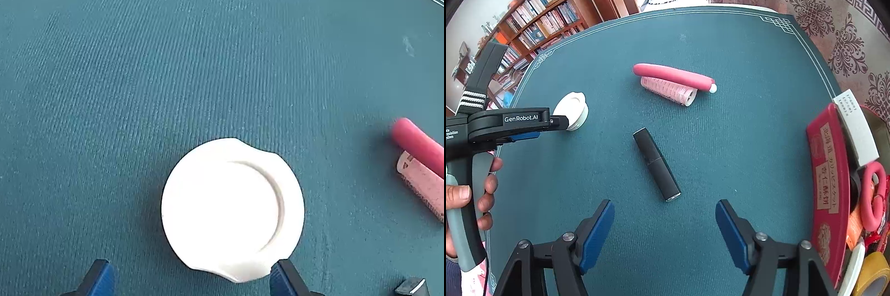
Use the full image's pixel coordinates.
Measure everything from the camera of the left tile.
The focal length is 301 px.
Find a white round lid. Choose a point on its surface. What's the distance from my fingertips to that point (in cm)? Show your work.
Where the fingertips would meet: at (189, 267), depth: about 13.1 cm
White round lid: at (233, 210), depth: about 13.5 cm
Forward = object depth - fingertip depth = 13.5 - 13.1 = 0.4 cm
Right of the fingertips: about 2.0 cm
Down from the fingertips: about -2.5 cm
Distance = sqrt(forward^2 + right^2 + down^2) = sqrt(0.4^2 + 2.0^2 + (-2.5)^2) = 3.2 cm
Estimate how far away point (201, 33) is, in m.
0.170
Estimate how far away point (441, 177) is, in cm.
13.9
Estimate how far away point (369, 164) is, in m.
0.159
